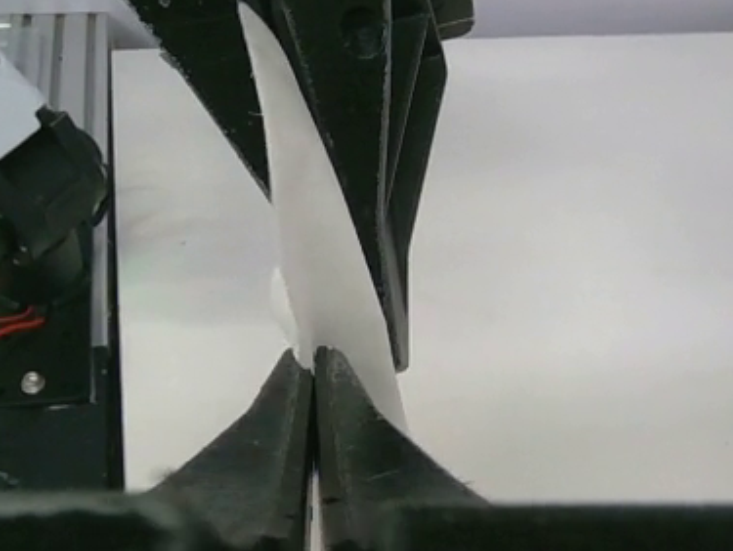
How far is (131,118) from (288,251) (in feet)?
1.83

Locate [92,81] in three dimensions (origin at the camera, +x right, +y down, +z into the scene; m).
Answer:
(-0.246, -0.175, 0.672)

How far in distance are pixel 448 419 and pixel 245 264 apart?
0.622 feet

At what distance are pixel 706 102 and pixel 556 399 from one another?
396 mm

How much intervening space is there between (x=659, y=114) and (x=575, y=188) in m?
0.15

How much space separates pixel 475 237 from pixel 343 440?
1.773ft

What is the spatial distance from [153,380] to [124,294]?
2.95 inches

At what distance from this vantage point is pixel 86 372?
49.9 cm

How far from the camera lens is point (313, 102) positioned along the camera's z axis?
13.9 centimetres

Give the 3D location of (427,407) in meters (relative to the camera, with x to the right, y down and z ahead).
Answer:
(0.041, 0.091, 0.531)

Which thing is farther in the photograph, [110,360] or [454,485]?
[110,360]

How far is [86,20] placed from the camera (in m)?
0.72

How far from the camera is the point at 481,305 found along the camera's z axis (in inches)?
23.12

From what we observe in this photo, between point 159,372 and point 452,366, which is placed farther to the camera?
point 452,366

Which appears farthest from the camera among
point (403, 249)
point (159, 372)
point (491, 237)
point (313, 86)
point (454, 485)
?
point (491, 237)

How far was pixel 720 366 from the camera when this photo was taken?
58.7 centimetres

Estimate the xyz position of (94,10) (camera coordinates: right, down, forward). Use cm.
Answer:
(-26.5, -25.8, 72.7)

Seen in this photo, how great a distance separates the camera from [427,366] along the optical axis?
1.804 ft

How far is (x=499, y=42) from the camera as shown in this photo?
783mm

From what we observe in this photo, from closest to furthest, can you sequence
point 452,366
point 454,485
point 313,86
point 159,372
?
point 454,485, point 313,86, point 159,372, point 452,366

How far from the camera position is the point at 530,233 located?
2.091 feet

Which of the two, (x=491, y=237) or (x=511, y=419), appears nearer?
(x=511, y=419)

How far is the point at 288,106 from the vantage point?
138 millimetres
